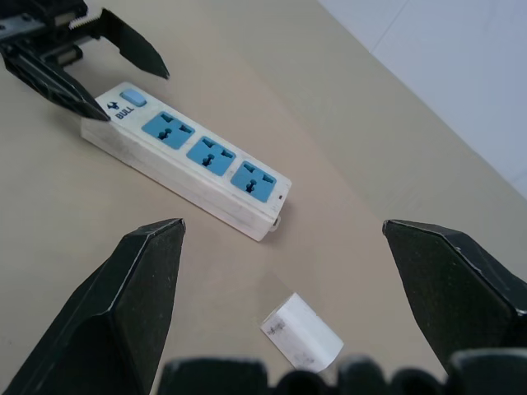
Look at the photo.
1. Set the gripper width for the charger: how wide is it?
The charger: about 1.8 inches.
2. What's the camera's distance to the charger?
The camera is 8.1 inches from the charger.
